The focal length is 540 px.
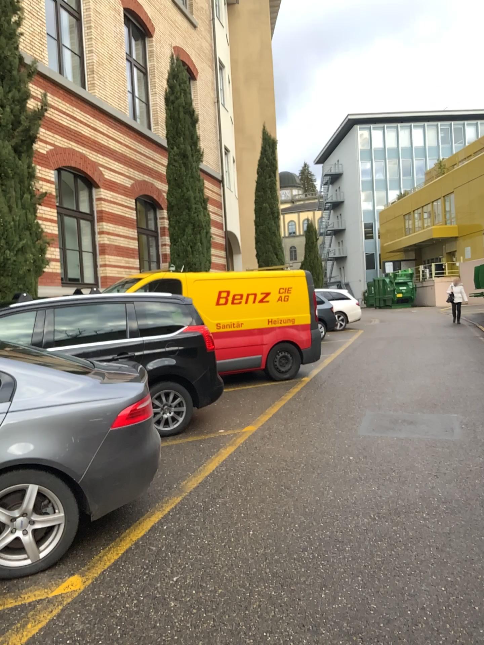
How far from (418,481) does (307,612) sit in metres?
1.79

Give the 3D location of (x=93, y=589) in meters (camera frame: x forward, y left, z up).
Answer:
(2.85, 0.78, -1.45)

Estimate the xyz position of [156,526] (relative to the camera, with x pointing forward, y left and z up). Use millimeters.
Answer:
(3523, 552, -1378)

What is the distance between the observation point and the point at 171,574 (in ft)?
9.69

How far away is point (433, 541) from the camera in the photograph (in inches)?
127

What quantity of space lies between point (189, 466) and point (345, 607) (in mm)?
2222

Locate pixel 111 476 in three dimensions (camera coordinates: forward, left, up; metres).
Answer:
(3.37, 0.81, -1.00)

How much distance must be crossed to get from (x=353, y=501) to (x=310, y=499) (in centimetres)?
30

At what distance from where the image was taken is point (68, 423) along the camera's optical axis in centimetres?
320

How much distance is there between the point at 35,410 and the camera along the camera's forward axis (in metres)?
3.13

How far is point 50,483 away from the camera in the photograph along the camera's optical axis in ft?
10.4

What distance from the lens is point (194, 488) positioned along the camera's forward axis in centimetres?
412

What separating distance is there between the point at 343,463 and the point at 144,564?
1950mm

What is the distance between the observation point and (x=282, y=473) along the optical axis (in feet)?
14.1

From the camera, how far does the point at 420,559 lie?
3.02m

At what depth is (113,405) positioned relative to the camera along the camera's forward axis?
3400 mm
